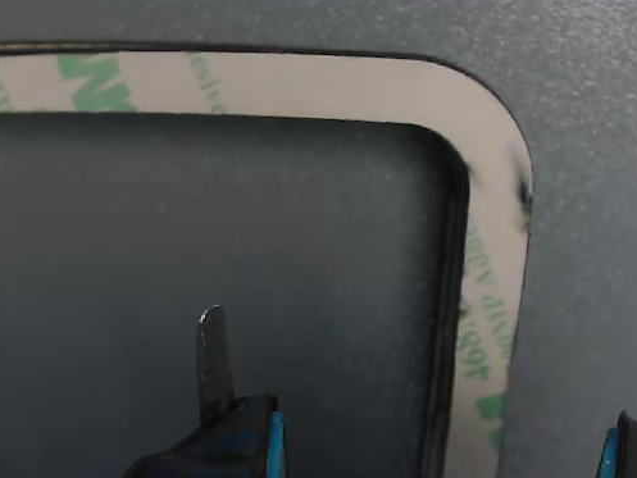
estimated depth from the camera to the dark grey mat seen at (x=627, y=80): 6.5 in
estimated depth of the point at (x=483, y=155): 5.9 in
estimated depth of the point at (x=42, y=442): 8.6 in
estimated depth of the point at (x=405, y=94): 5.8 in
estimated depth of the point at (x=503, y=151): 5.9 in
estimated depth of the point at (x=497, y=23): 6.5 in
